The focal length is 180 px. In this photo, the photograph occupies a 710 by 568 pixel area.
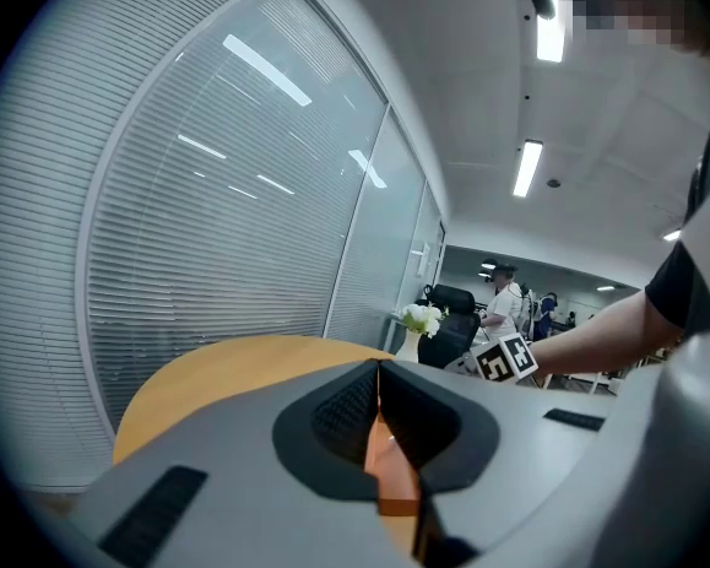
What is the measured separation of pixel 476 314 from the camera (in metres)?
1.194

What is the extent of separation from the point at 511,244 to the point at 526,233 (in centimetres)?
40.7

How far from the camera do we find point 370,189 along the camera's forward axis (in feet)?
3.765

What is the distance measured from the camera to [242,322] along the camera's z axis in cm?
71.3

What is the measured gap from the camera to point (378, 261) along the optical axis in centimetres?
148.2

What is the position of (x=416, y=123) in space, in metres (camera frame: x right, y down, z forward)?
(0.586, -1.605, 1.403)

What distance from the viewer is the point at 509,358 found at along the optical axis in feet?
0.640

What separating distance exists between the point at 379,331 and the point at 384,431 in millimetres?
1499

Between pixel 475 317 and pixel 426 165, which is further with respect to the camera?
pixel 426 165

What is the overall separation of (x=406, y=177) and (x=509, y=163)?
7.957 feet

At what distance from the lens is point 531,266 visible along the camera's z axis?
3496 millimetres

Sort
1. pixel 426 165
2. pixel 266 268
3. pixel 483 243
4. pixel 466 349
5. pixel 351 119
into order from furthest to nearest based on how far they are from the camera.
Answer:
pixel 483 243
pixel 426 165
pixel 466 349
pixel 351 119
pixel 266 268

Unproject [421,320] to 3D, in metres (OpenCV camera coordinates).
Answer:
(0.222, 0.127, 0.597)

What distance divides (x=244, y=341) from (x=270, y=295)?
8.84 inches

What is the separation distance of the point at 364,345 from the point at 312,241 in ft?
3.692

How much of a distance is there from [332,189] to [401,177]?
0.870 m

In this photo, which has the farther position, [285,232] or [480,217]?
[480,217]

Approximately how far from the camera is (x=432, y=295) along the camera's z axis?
4.243ft

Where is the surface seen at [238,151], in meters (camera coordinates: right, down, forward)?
(-0.419, -0.454, 0.506)

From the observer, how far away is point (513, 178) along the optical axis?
95.73 inches

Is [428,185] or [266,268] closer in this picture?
[266,268]

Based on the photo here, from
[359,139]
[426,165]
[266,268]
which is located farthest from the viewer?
[426,165]

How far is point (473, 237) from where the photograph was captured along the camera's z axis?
3.354 meters
